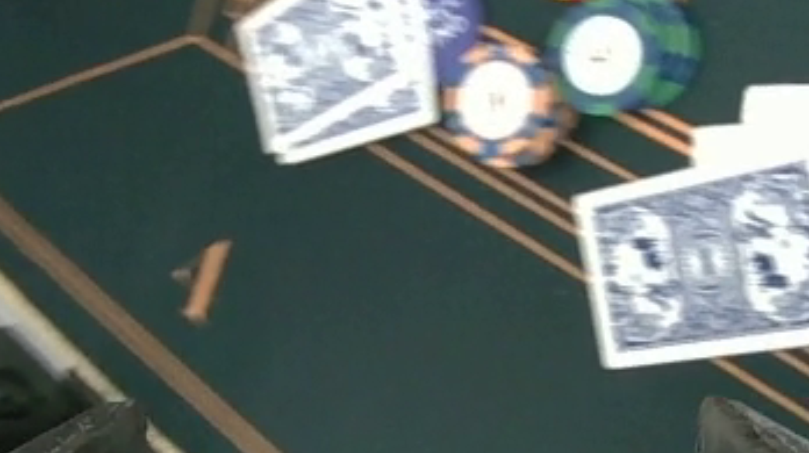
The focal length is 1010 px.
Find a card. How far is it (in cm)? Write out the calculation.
Location: (710, 256)
Endpoints: (695, 169), (730, 354)
Apparent size = √((730 − 695)² + (354 − 169)²) = 188 px
True size ≈ 6.3 cm
Distance from the camera = focal length × true size / apparent size = 1010 × 6.3 / 188 = 33.8 cm
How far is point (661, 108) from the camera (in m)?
0.345
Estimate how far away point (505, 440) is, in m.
0.391
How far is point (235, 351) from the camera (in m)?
0.478
